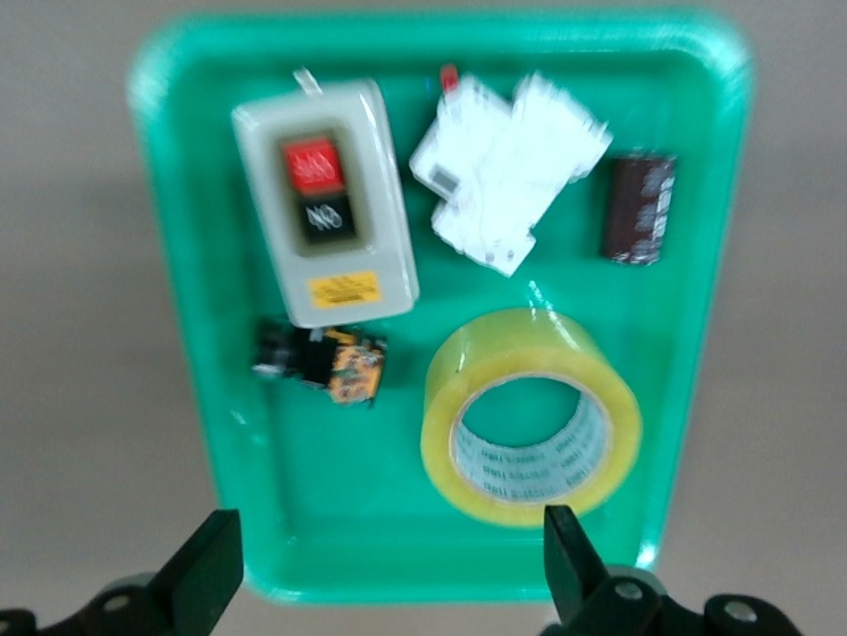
Question: What would you say the width of the tape is?
Answer: roughly 10.6 cm

Question: Find the distance between the tape and the camera.
Answer: roughly 28.5 cm

